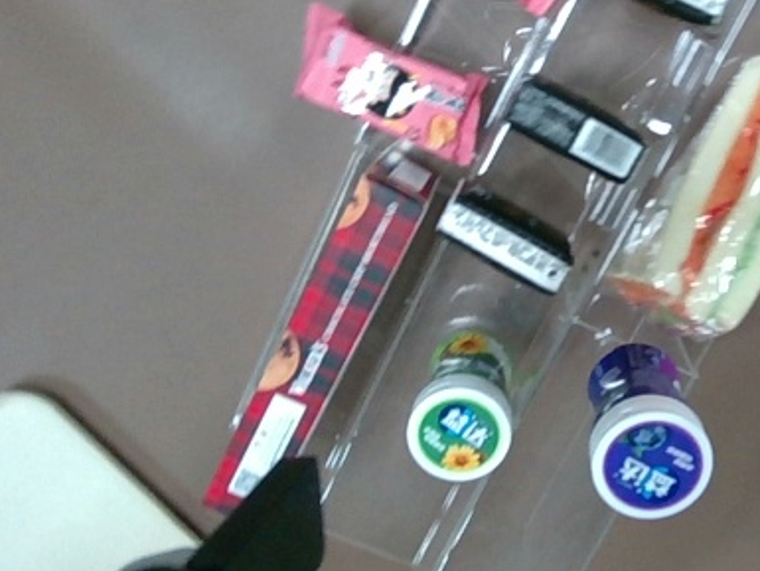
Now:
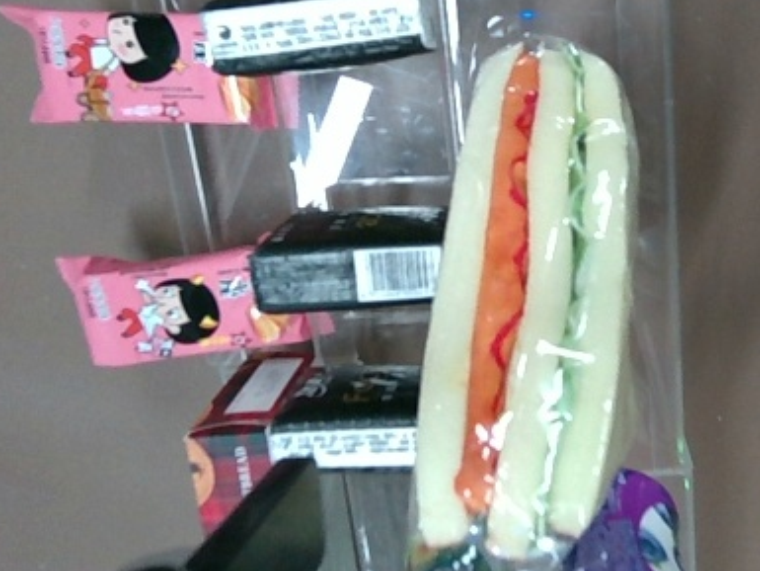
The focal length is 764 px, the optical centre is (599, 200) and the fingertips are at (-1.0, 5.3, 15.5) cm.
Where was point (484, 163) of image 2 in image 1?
[738, 110]
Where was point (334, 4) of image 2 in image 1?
out of view
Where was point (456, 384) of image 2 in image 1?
[692, 219]
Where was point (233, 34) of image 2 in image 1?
out of view
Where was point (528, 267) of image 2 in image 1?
[745, 181]
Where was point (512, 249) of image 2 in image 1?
[740, 167]
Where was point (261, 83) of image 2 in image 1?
out of view
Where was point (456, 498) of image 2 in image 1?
[679, 274]
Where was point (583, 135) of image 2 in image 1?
out of view
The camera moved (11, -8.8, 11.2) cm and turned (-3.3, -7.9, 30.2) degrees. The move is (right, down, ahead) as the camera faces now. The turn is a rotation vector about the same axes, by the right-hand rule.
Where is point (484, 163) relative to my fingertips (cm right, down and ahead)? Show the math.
Same point in image 1: (738, 110)
Lens distortion: small
With the camera's turn undone = (738, 110) rotated by (3.3, 7.9, -30.2) degrees = (768, -25)
Shift in x = 768 - 484 = 284 px
Pixels from centre = 768 - 599 = 169 px
Depth = (focal length * move right - pixels from centre * move ahead) / shift = (764 * 11 - 169 * 11.2) / 284 = (8404 - 1892.8) / 284 = 6511.2 / 284 = 22.9 cm
Right of the camera = (x - centre x) * depth / focal length = (484 - 599) * 22.9 / 764 = -3.4 cm
Down from the camera = (y - centre y) * depth / focal length = (163 - 200) * 22.9 / 764 = -1.1 cm
From the fingertips = (right, down, depth) - fingertips = (-3.4, -1.1, 22.9) - (-1.0, 5.3, 15.5) = (-2.4, -6.4, 7.4) cm
Between the fingers? no
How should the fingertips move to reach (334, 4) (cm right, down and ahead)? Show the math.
Same point in image 1: out of view, so can't triangulate
Depth by eye: about 25.6 cm
Right of the camera = (x - centre x) * depth / focal length = (334 - 599) * 25.6 / 764 = -8.9 cm
Down from the camera = (y - centre y) * depth / focal length = (4 - 200) * 25.6 / 764 = -6.6 cm
From the fingertips = (right, down, depth) - fingertips = (-8.9, -6.6, 25.6) - (-1.0, 5.3, 15.5) = (-7.9, -11.9, 10.1) cm
Between the fingers? no
